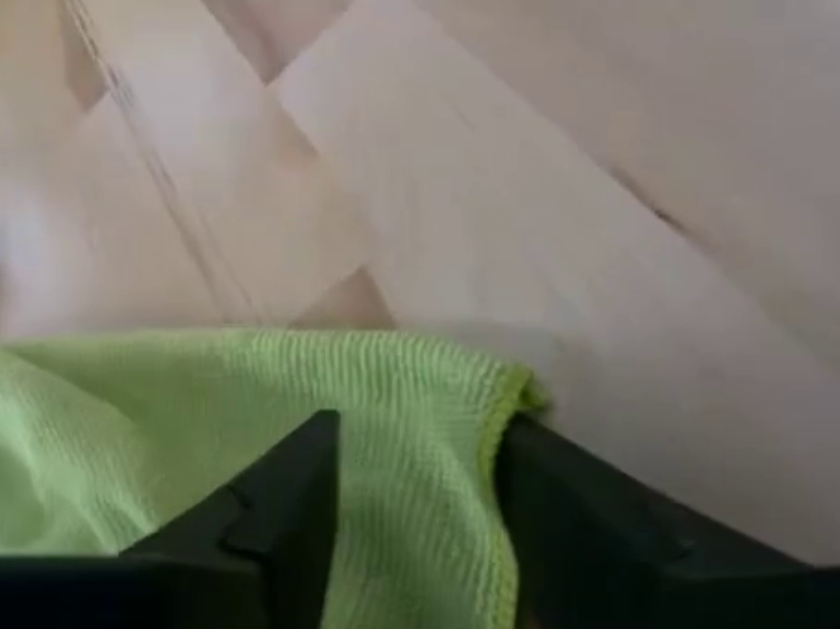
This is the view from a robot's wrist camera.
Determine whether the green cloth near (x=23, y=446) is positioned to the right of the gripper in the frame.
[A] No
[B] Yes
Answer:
A
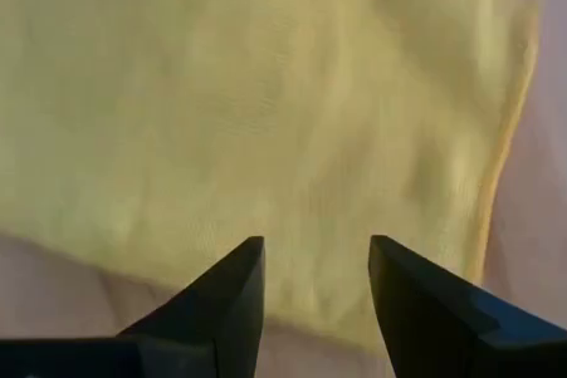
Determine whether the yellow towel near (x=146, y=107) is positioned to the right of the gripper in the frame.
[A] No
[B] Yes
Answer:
A
